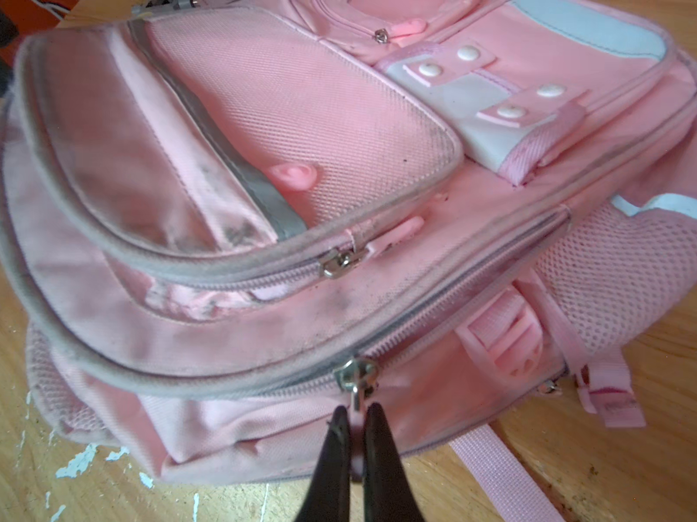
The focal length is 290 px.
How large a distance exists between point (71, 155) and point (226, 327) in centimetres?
8.2

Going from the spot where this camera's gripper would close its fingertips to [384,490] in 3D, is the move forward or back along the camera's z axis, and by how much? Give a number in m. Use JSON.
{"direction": "back", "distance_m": 0.033}

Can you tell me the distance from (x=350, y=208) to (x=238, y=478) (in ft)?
0.334

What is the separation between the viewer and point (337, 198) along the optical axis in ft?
0.368

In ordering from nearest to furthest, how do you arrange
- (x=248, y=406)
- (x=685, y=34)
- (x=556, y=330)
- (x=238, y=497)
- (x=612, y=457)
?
(x=248, y=406)
(x=556, y=330)
(x=612, y=457)
(x=238, y=497)
(x=685, y=34)

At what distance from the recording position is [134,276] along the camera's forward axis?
0.099m

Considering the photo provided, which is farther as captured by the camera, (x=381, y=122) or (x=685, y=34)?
(x=685, y=34)

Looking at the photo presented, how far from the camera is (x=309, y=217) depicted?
0.105 m

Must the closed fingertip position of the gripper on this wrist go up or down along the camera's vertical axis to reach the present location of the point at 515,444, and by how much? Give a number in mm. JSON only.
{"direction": "down", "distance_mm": 55}

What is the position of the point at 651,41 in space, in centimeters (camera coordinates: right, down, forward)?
(18.1, -12.3, 16.5)

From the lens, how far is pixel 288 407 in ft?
0.334

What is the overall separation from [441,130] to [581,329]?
0.333 feet

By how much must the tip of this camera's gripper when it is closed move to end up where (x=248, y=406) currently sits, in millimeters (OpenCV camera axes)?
(-35, -2, 5)

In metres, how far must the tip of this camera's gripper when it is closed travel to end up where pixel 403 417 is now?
0.022

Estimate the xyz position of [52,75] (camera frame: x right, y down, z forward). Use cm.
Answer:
(-13.0, -7.7, 13.1)

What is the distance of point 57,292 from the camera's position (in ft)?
0.318

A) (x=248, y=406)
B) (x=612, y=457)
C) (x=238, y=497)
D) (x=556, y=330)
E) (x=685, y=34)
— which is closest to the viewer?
(x=248, y=406)

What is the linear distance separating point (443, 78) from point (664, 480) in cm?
23.6

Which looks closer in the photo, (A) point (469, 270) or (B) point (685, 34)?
(A) point (469, 270)

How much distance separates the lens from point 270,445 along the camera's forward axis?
0.106 m

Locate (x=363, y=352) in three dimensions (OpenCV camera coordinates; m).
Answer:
(0.005, 0.027, 0.095)

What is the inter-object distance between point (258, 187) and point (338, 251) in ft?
0.119

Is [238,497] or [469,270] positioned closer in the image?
[469,270]

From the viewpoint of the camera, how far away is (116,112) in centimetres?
12.5

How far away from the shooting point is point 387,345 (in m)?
0.098

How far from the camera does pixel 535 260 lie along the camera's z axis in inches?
4.73

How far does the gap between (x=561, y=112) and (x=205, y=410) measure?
19.7 cm
